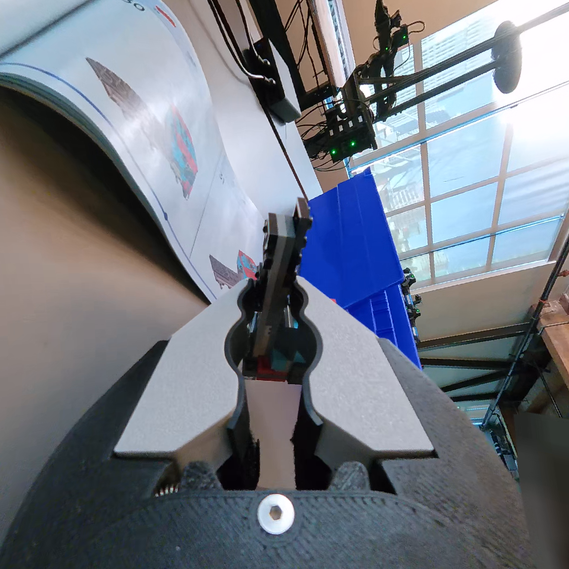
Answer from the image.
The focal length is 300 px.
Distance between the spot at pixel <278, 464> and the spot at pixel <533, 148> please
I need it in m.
3.811 meters

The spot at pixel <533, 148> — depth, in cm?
294.9 centimeters

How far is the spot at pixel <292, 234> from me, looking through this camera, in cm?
11.1 centimeters

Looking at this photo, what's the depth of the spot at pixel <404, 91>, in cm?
252.7 centimeters

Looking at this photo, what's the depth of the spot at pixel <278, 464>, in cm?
18.9 centimeters

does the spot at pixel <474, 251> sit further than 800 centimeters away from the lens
no

